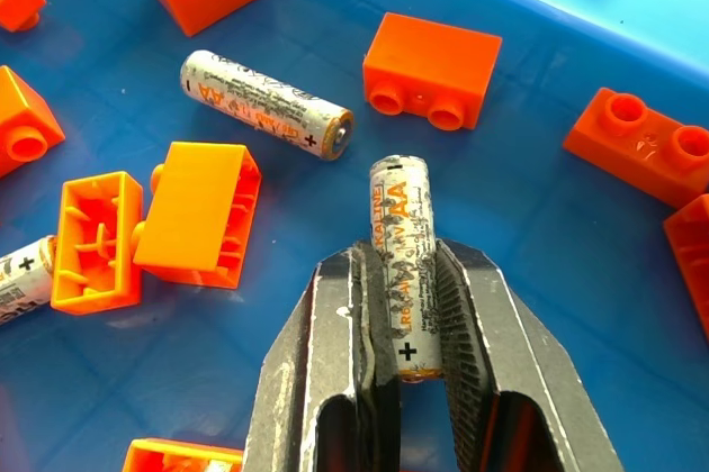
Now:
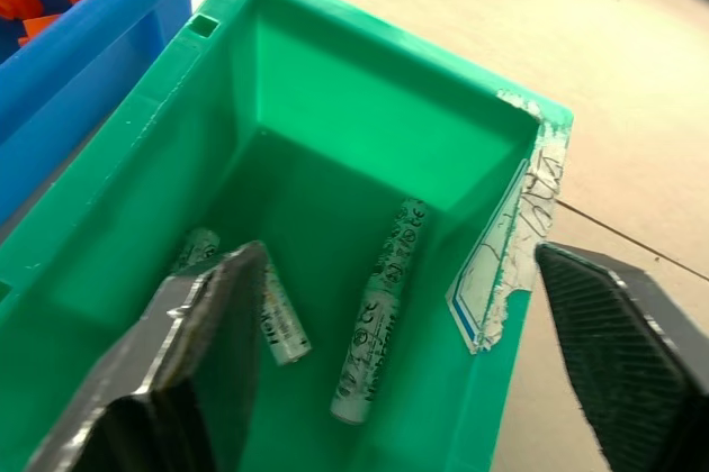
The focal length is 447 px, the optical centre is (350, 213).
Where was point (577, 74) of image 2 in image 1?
out of view
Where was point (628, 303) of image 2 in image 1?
on the gripper
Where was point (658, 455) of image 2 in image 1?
on the gripper
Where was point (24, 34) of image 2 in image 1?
out of view
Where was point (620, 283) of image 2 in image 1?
on the gripper
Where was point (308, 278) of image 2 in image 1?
out of view
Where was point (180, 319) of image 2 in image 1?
on the gripper
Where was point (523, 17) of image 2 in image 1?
out of view
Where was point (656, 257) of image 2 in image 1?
out of view
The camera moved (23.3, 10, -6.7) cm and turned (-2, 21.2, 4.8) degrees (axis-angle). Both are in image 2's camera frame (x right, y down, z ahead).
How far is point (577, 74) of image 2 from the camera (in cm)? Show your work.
Match in image 1: out of view, so can't triangulate
Depth ≈ 28.1 cm
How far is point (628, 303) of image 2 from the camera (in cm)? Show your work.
Match in image 1: it moves with the camera, so can't triangulate
Depth ≈ 6.9 cm
